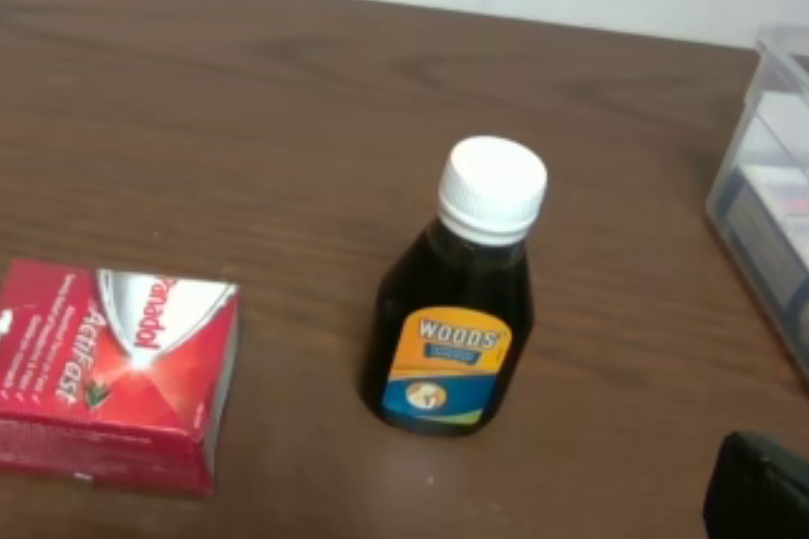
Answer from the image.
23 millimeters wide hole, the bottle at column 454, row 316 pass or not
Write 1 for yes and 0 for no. 0
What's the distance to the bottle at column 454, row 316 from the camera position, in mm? 263 millimeters
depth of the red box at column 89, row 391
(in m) 0.261 meters
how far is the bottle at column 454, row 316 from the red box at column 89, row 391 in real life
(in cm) 11.9 centimeters
